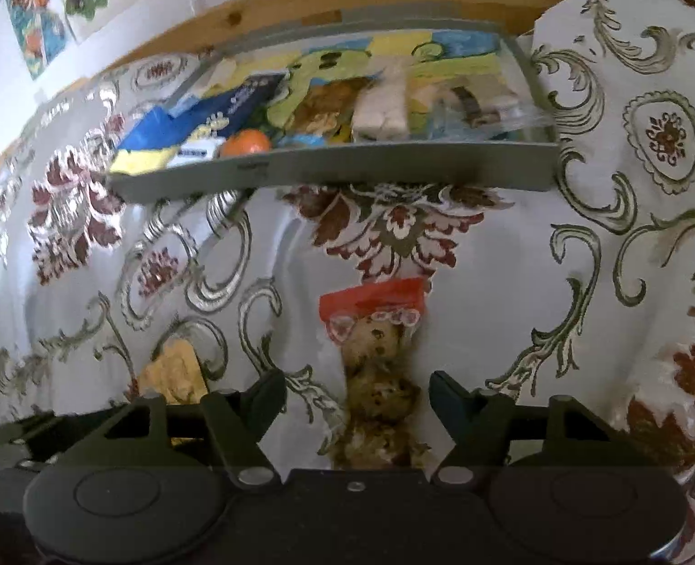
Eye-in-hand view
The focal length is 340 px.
Can you see whether the blue packet at x=226, y=114 or the yellow packet at x=175, y=369 is farther from the camera? Answer: blue packet
Can you see whether the point at x=326, y=506 or the tray at x=352, y=168 is farther from the camera? Answer: tray at x=352, y=168
Tell me how far into the scene the orange fruit at x=245, y=141 sits, measured from the camera. Give it in centimeters. Digits only. Answer: 21.3
Depth of the point at x=322, y=556 from the viewer, in centimeters? Digits only. Answer: 3.7
